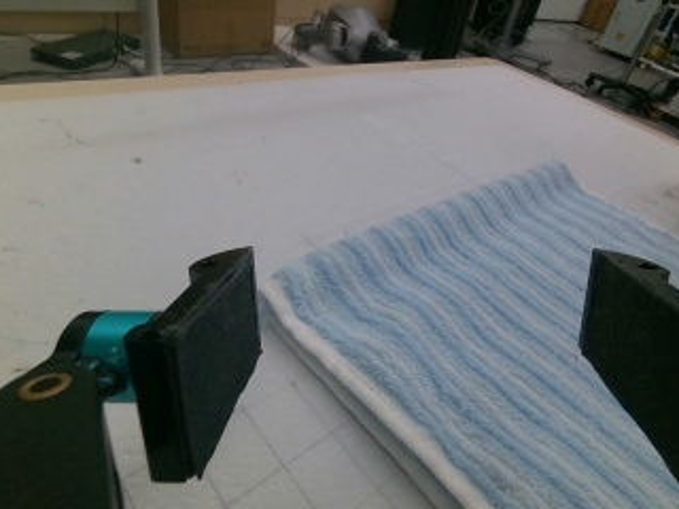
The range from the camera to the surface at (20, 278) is 19 centimetres.
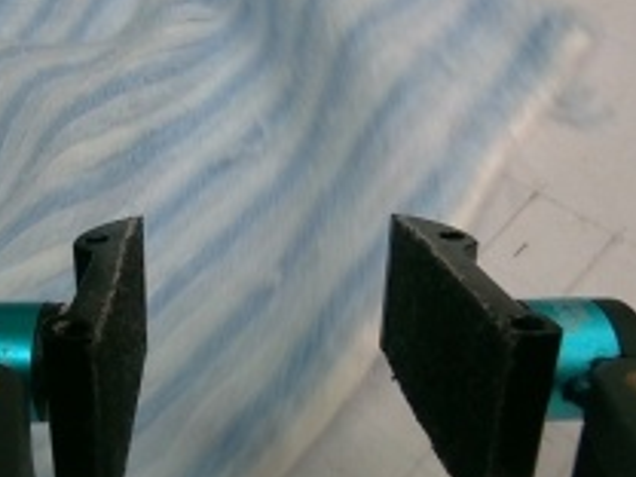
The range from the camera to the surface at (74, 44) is 21 centimetres.
